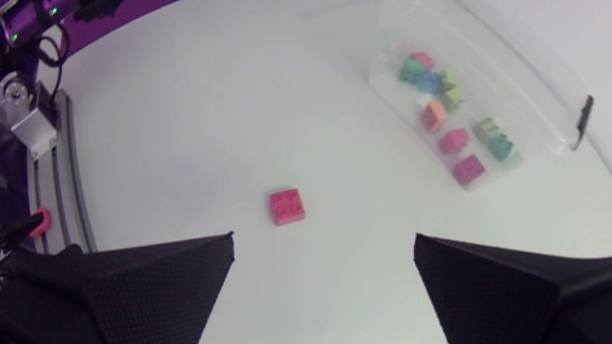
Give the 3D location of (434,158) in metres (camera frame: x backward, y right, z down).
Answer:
(-0.376, 0.175, -0.018)

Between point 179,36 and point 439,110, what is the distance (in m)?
0.44

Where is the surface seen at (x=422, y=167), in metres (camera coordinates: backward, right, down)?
(-0.367, 0.153, -0.006)

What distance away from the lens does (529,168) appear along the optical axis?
15.10 inches

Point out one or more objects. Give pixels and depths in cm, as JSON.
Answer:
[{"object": "red brick", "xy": [287, 207], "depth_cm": 31.2}, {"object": "container", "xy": [507, 65], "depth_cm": 33.4}]

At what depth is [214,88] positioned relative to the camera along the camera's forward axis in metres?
0.40

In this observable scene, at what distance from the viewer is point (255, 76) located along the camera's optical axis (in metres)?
0.41

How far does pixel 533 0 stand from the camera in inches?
16.25

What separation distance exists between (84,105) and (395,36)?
48.3 centimetres

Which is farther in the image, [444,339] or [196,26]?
[196,26]

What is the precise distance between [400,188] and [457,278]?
29.1 cm

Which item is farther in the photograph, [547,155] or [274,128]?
[547,155]

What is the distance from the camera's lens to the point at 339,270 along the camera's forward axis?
30.4cm

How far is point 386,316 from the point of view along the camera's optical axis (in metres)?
0.28

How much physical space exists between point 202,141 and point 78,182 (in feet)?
0.65

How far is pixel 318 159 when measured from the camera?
362mm

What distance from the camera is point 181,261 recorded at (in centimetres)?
7.0

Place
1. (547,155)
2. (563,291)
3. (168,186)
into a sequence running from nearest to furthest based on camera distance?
(563,291)
(168,186)
(547,155)
